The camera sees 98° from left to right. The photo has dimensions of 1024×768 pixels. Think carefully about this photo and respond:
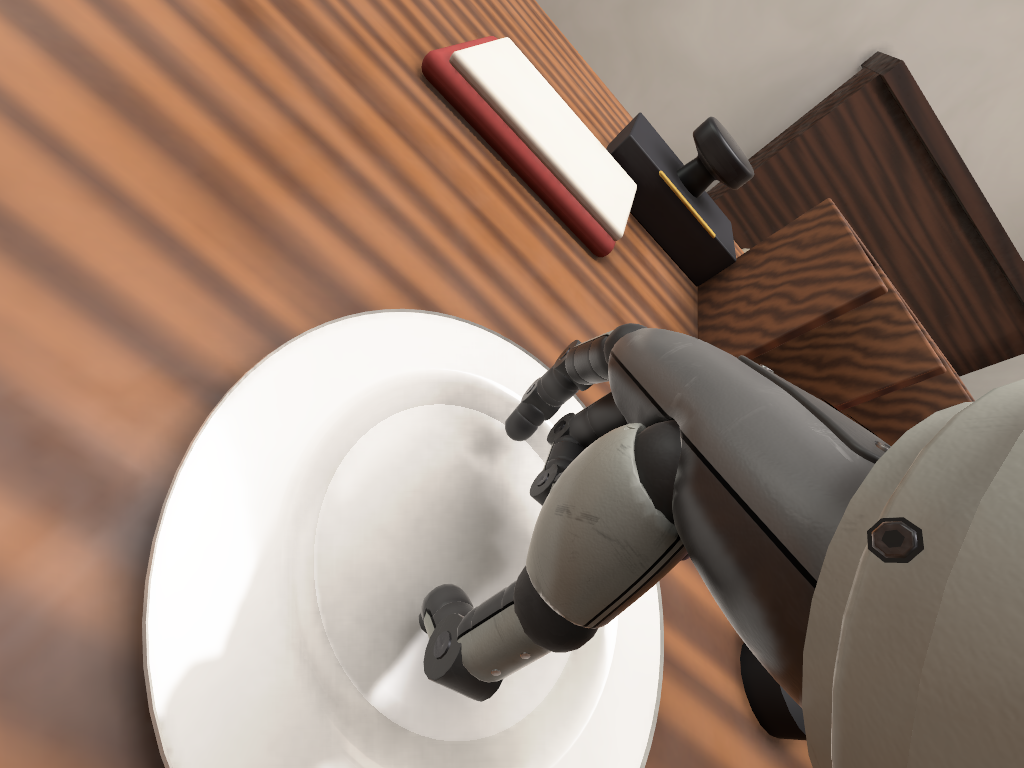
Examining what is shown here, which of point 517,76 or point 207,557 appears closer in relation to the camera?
point 207,557

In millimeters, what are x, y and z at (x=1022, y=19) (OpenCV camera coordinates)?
(1794, -1281, 1573)

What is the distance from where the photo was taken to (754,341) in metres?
0.34

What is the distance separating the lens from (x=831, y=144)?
1745 millimetres

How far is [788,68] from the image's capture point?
183.4 cm

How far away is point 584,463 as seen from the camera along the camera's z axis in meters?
0.08

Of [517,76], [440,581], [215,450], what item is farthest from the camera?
[517,76]

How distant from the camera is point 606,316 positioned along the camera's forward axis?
0.31 metres

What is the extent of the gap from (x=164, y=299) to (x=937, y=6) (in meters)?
2.58

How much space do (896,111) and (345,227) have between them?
2.25 m

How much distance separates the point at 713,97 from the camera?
6.453 feet

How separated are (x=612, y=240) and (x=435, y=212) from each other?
0.490ft

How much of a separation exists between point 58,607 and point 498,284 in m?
0.20

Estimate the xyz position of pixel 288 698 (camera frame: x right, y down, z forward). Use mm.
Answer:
(-50, 70, 100)

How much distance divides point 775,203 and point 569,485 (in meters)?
2.31

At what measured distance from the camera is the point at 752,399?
70 mm

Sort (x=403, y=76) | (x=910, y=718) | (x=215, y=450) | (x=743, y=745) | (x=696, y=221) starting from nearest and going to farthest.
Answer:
(x=910, y=718) < (x=215, y=450) < (x=743, y=745) < (x=403, y=76) < (x=696, y=221)

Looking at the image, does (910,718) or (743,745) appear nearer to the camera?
(910,718)

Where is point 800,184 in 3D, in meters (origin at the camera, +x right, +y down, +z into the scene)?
(1.198, -0.828, 1.858)

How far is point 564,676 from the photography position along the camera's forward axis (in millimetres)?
154

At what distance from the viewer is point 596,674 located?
156mm

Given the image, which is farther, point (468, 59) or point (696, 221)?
point (696, 221)
